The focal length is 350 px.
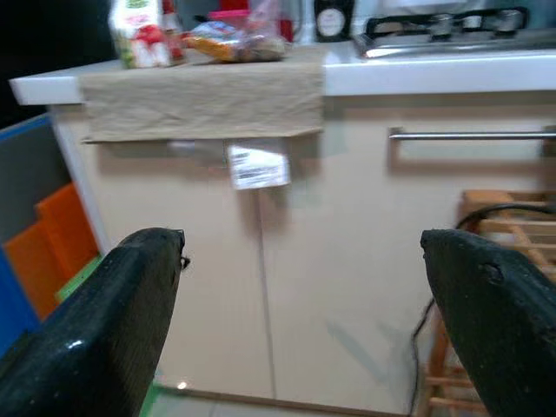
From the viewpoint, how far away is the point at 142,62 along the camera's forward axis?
485mm

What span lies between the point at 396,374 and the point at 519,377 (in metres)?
0.691

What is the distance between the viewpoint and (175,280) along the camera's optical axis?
0.096 meters

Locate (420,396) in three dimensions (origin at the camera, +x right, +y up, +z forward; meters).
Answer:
(0.282, -0.370, 0.669)

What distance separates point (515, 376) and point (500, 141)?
1.445 feet

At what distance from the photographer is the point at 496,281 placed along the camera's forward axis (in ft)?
0.226

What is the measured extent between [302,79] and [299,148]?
0.092 metres

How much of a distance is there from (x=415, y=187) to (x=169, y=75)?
358 millimetres

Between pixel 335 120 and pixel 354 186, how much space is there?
98 millimetres

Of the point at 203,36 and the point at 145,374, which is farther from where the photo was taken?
the point at 203,36

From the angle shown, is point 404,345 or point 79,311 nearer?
point 79,311

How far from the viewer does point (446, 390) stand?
1.963ft

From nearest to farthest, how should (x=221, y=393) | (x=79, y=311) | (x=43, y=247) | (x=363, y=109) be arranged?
1. (x=79, y=311)
2. (x=363, y=109)
3. (x=43, y=247)
4. (x=221, y=393)

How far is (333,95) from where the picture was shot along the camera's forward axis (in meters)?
0.433

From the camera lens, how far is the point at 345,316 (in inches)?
24.18

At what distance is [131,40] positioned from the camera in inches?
18.71

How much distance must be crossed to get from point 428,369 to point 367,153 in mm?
418

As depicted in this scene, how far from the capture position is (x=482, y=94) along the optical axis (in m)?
0.405

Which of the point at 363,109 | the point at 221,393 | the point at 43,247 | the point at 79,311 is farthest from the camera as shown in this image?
the point at 221,393

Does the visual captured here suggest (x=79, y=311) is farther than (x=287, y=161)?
No

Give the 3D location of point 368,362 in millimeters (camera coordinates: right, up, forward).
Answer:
(178, -299, 660)

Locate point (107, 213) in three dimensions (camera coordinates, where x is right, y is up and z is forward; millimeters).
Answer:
(-287, -15, 601)

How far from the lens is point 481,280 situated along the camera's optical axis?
2.86 inches
